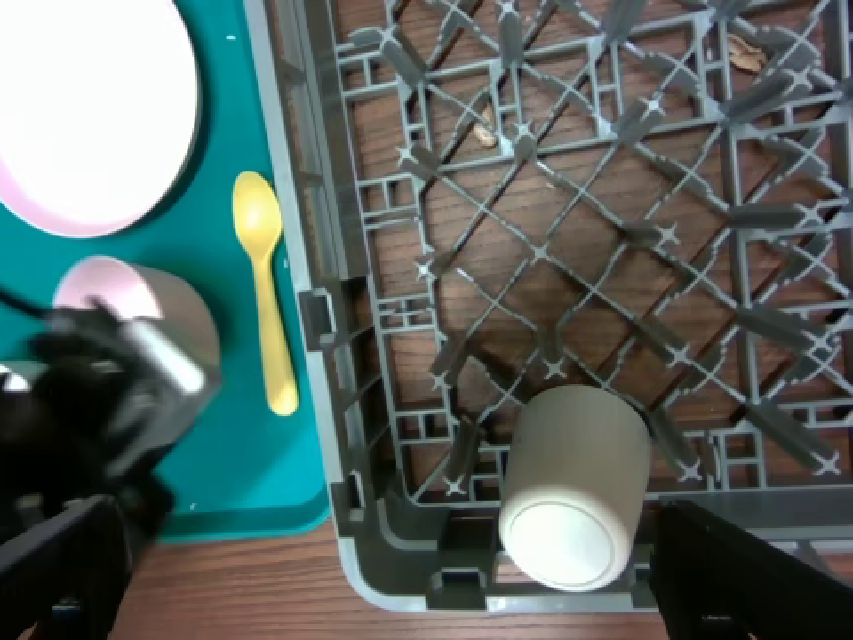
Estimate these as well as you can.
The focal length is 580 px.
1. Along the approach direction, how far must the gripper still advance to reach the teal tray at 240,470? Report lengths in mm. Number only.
256
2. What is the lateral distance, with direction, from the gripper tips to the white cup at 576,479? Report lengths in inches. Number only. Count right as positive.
3.2
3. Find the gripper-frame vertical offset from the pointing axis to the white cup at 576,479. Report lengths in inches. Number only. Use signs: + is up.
-3.8
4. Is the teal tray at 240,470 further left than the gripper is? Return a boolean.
True
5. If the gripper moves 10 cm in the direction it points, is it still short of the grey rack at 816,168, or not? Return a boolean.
True
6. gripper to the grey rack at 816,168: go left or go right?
right
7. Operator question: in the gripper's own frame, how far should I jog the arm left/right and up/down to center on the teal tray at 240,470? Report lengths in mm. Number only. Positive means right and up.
-106, -199
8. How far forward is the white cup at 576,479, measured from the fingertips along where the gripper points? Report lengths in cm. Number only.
12.7
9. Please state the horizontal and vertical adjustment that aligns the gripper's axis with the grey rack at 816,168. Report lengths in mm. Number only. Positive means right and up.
213, 21
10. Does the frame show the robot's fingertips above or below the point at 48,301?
Below
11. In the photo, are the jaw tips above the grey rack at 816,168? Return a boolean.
False
